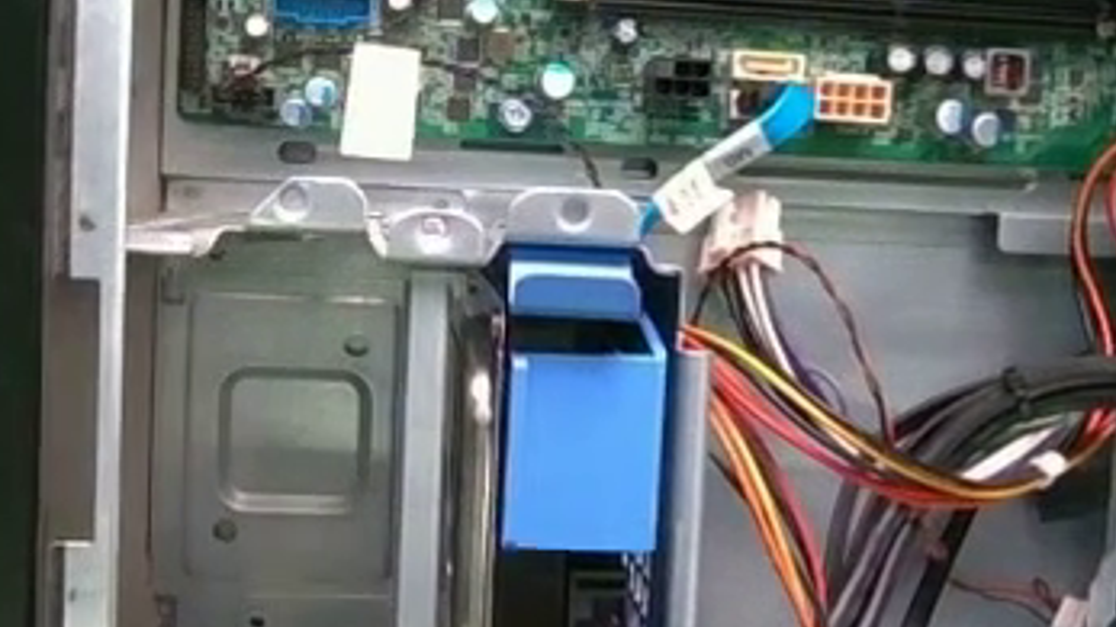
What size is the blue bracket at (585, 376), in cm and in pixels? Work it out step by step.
Real size ≈ 4.0 cm
Endpoints: (583, 551), (588, 252)
Size in the image = √((588 − 583)² + (551 − 252)²) = 299 px
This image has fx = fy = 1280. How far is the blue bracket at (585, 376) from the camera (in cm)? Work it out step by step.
Distance from the camera = focal length × real size ÷ size in the image = 1280 × 4.0 ÷ 299 = 17.1 cm
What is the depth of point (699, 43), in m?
0.308
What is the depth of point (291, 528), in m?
0.321
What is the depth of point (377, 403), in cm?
32.0
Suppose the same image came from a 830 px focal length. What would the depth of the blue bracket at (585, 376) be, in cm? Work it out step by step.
Distance from the camera = focal length × real size ÷ size in the image = 830 × 4.0 ÷ 299 = 11.1 cm
